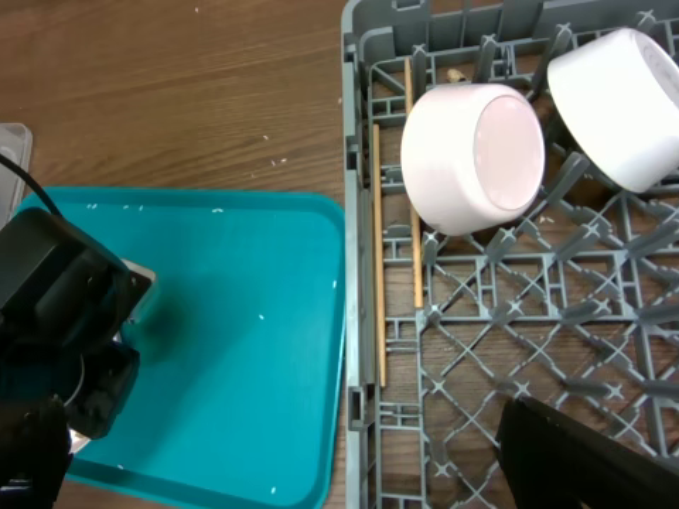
what correction lines the end effector up with the large teal tray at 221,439? horizontal and vertical
Round it. Reply in plain English.
That's 6 cm to the left and 27 cm down.
how should the end effector move to reach the white cup at 625,99, relative to itself
Round it. Reply in plain English.
22 cm to the right, 4 cm up and 23 cm forward to get there.
Let me know the depth of the large teal tray. Round it. Reply in plain English.
Close to 43 cm.
